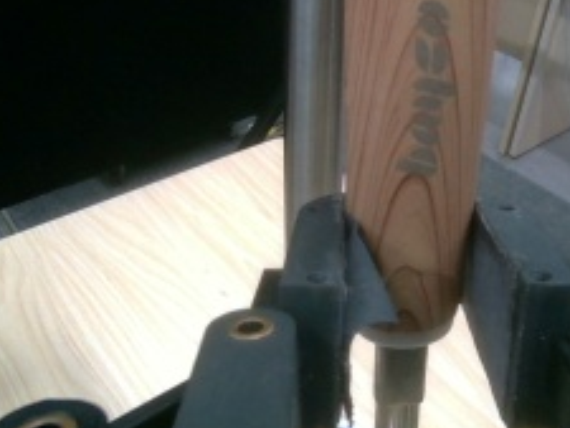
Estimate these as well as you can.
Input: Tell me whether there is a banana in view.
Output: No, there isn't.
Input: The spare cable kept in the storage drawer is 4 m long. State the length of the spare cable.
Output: The spare cable is 4 m long.
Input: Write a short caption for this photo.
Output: A robot gripper holds a wooden handle above a pale wood-grain surface.
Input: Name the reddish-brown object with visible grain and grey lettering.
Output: A wooden handle.
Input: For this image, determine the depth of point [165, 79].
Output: approximately 103.9 cm
